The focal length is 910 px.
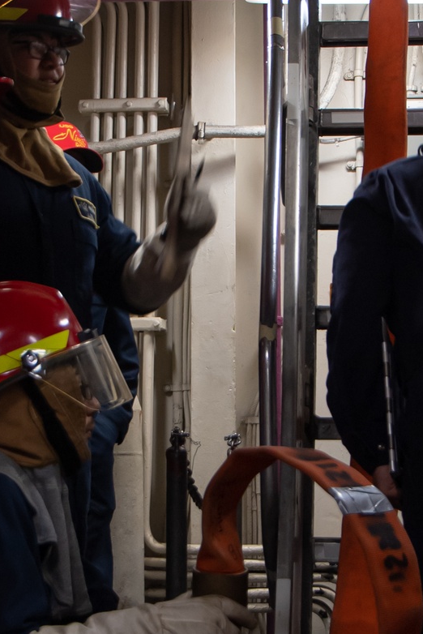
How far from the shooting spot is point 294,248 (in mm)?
2109

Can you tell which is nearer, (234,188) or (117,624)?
(117,624)

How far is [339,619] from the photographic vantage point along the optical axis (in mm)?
1669

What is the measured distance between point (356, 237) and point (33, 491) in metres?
1.08

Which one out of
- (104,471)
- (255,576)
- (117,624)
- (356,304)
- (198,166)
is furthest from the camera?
(255,576)

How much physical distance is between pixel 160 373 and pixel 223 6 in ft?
6.00

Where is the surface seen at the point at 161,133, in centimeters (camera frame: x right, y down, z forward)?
(-23, -85, 422)

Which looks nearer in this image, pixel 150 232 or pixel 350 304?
pixel 350 304

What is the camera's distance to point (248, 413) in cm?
463

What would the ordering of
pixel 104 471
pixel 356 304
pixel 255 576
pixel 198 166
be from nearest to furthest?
1. pixel 198 166
2. pixel 356 304
3. pixel 104 471
4. pixel 255 576

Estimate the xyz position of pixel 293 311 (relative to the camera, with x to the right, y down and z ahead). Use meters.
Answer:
(0.19, -0.01, 2.10)

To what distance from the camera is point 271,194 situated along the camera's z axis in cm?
238

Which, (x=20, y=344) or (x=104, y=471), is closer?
(x=20, y=344)

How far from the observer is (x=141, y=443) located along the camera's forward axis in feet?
12.5

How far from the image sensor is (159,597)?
4198 mm

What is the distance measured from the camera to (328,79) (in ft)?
15.4

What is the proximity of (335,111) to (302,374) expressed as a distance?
929 mm

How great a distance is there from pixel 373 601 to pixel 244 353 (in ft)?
9.97

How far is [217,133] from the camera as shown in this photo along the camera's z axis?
14.3 feet

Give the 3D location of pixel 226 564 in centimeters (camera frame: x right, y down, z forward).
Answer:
(3, 46, 170)

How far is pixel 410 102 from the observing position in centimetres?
458

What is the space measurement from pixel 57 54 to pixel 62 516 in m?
1.28

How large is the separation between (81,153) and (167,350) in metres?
1.54
